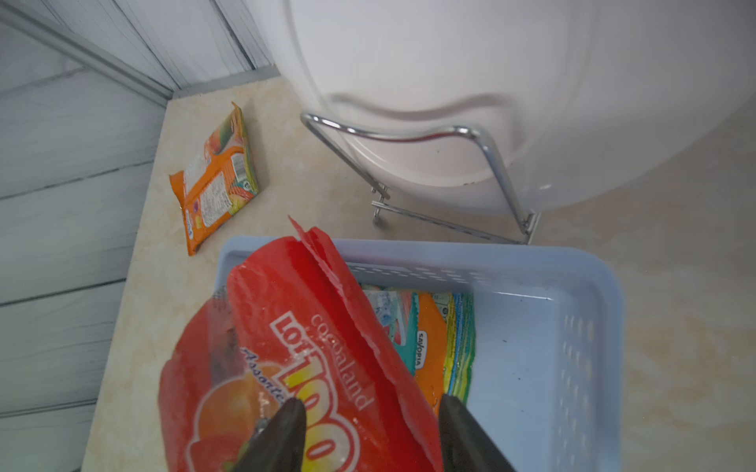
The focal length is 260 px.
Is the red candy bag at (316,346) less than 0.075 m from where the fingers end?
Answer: yes
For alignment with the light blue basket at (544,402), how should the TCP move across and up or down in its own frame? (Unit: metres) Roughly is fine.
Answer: right by 0.11 m, down by 0.06 m
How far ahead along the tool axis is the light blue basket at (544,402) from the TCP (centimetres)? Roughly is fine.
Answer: 5 cm
